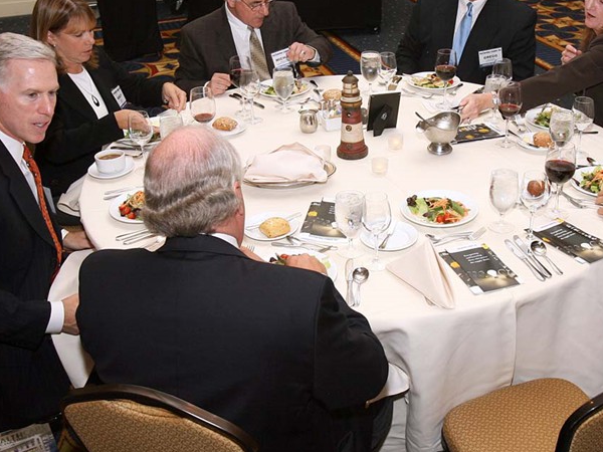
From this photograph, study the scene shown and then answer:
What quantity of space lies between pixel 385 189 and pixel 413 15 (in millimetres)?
2037

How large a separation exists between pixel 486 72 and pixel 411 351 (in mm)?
2459

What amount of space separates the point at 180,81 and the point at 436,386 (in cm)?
242

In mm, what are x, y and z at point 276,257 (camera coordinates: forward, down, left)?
(2098, 91, 70)

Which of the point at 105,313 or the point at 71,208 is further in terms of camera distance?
the point at 71,208

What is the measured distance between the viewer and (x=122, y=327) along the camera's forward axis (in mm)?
1587

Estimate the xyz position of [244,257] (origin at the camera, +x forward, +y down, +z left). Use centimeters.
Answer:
(158, 7, 12)

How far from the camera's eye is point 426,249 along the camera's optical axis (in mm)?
1960

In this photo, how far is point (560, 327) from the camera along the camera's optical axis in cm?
209

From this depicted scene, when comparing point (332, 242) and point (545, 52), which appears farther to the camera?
point (545, 52)

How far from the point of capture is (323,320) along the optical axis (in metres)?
1.54

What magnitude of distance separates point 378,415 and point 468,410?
0.30 meters

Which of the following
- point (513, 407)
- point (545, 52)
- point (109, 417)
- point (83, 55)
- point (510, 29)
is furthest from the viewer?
point (545, 52)

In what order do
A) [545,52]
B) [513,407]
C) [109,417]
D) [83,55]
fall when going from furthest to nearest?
[545,52]
[83,55]
[513,407]
[109,417]

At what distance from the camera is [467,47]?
393 centimetres

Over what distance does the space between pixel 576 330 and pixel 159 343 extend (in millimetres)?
1246

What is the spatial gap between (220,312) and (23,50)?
4.11ft

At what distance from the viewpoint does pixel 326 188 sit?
251cm

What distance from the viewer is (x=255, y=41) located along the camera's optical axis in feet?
13.0

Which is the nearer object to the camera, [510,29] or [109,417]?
[109,417]

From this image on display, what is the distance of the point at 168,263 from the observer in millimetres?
1574

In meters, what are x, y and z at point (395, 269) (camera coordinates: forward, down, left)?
(2.03, 0.12, -0.27)

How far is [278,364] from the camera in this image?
5.05ft
